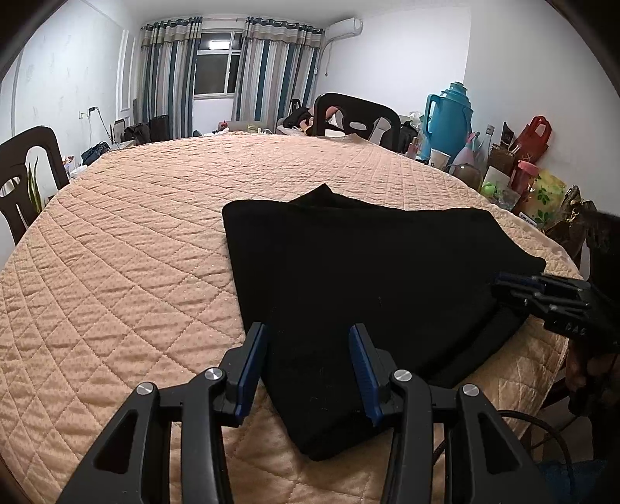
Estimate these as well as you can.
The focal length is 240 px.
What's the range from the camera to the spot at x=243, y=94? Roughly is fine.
Maybe 318 cm.
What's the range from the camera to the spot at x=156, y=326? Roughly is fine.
Maybe 12 cm.
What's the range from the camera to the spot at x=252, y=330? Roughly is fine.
Maybe 10 cm.
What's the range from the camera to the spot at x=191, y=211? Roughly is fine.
Maybe 22 cm.
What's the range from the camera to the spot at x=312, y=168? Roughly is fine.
Maybe 38 cm.
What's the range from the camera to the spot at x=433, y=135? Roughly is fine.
Maybe 64 cm.
